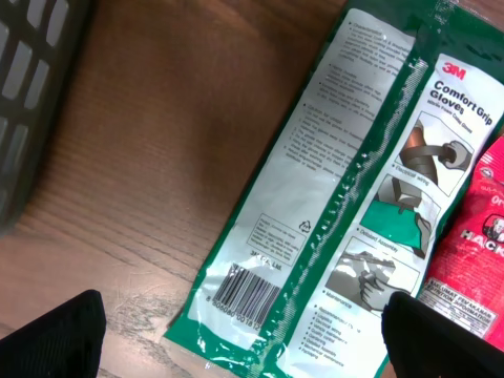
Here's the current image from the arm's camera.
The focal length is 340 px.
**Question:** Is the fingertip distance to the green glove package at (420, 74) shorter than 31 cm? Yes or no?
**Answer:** yes

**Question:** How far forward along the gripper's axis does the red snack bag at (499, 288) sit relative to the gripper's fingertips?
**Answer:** about 9.4 cm

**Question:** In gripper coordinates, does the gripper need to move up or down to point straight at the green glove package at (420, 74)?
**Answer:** up

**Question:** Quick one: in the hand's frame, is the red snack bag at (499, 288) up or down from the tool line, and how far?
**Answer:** down by 7.7 cm

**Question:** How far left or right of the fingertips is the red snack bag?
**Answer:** right by 16.4 cm

